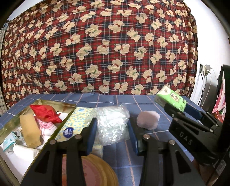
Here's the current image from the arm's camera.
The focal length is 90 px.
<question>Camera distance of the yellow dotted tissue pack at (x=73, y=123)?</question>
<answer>about 17.0 cm</answer>
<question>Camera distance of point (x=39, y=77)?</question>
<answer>about 38.0 cm</answer>
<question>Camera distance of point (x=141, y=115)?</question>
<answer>about 24.4 cm</answer>
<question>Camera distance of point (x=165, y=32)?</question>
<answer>about 33.7 cm</answer>
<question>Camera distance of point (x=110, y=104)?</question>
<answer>about 37.2 cm</answer>
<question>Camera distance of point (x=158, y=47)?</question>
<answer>about 38.5 cm</answer>
